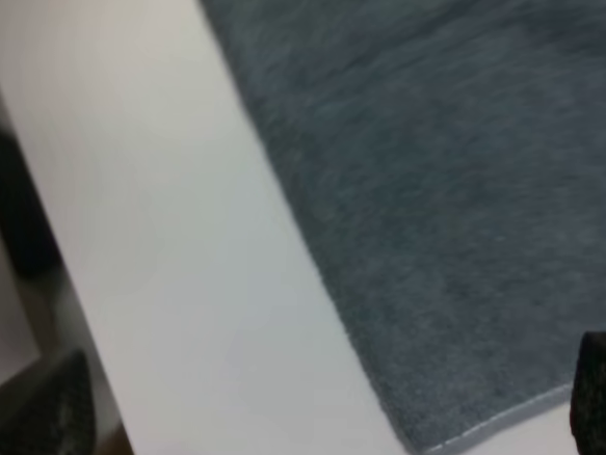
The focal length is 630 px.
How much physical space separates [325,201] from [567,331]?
0.112m

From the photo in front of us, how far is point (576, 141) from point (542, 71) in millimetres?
32

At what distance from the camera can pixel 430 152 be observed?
0.845 feet

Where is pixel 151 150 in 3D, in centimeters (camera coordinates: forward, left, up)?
(26.7, 6.3, 3.2)

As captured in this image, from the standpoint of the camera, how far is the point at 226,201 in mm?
262

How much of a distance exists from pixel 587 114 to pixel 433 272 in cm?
8.8

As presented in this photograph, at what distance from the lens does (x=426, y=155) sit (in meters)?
0.258

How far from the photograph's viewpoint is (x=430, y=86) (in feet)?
0.847

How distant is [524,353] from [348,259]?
81 mm

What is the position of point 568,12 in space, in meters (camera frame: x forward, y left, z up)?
(0.254, -0.107, 0.086)

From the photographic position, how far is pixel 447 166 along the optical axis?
256mm

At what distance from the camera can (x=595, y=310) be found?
0.257 meters

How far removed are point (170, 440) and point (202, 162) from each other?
0.378 feet

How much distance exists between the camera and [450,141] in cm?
25.7

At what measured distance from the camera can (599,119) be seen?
25.2cm

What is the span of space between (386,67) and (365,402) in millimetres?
138

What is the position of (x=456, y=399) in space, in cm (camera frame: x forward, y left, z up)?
(25.8, -6.2, -7.0)

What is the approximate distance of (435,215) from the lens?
25.5 centimetres
